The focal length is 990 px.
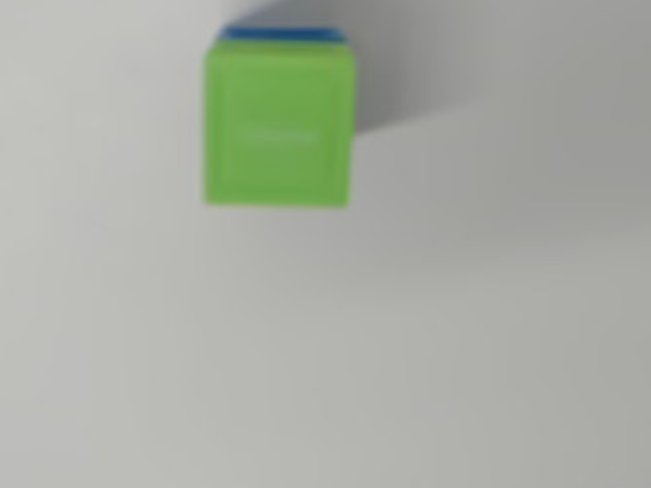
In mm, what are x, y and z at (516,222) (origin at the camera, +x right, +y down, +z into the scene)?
(91, -10, 481)

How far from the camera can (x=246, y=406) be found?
1.651 ft

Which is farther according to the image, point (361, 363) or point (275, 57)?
point (361, 363)

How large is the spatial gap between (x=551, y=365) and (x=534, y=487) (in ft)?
0.224

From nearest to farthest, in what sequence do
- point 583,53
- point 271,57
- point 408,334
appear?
point 271,57
point 583,53
point 408,334

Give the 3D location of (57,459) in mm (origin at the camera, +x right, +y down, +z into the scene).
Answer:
(-138, 112, 508)

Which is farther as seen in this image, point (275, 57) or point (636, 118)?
point (636, 118)

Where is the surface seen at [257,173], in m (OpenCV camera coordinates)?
(-0.025, -0.026, 0.361)

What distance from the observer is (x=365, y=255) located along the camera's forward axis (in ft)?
1.584

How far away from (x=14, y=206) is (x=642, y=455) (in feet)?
1.111

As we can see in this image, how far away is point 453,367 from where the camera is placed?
0.501 meters

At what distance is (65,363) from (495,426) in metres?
0.220

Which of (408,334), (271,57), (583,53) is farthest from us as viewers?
(408,334)

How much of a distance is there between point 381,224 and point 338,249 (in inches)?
0.95

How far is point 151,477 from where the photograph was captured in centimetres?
51.3

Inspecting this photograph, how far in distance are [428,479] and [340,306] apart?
10.6cm

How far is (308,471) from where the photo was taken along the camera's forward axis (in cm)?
51.5

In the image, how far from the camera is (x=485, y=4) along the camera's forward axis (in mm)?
451

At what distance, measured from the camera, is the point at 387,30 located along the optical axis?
0.453 metres

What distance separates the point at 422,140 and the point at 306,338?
113 millimetres

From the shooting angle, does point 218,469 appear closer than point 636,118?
No

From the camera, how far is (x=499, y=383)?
504 mm

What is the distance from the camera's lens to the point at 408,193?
1.557ft
